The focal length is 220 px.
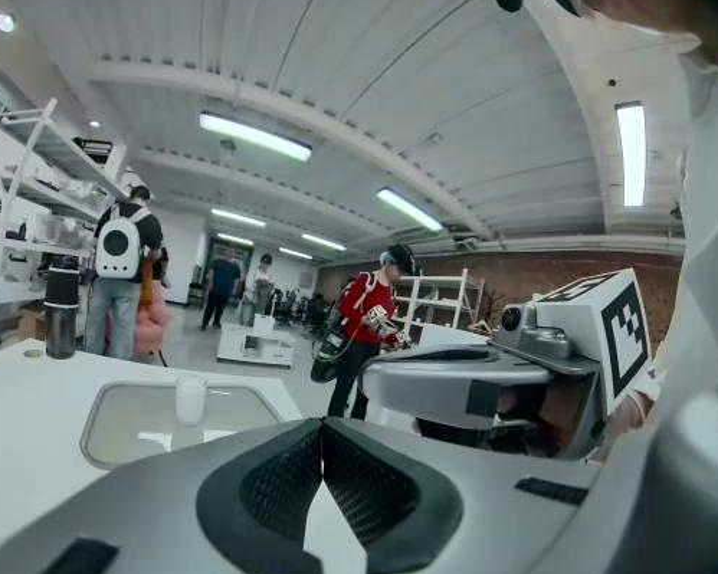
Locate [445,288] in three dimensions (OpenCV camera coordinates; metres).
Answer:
(1.699, 0.013, 4.242)

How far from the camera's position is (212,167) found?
9.779ft

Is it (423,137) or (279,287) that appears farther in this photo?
(279,287)

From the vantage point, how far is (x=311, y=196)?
394.3cm

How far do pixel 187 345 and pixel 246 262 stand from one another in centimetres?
302.6

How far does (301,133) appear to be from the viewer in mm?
2281

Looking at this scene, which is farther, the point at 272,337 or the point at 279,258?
the point at 279,258

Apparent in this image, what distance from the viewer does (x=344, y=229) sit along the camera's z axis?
5.144 m

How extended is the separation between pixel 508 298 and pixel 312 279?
4.437 metres

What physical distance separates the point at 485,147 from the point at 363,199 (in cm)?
218.5

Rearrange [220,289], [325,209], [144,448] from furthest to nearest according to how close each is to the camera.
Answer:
[325,209]
[220,289]
[144,448]

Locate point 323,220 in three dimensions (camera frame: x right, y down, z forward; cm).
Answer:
(-80.2, -154.3, 490.9)

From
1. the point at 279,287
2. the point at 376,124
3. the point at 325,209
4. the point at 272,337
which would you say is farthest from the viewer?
the point at 279,287

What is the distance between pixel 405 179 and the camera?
2.620 metres

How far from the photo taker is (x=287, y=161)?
9.604 ft

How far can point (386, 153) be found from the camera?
7.806 ft

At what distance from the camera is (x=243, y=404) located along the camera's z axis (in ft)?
1.324

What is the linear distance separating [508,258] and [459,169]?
6.250 feet

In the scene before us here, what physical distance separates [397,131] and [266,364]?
3235mm

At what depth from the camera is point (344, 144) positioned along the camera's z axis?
7.087ft

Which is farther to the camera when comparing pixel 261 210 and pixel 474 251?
pixel 261 210

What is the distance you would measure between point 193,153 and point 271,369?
3.629 meters

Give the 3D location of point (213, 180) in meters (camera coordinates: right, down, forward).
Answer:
(-2.760, -2.183, 3.510)
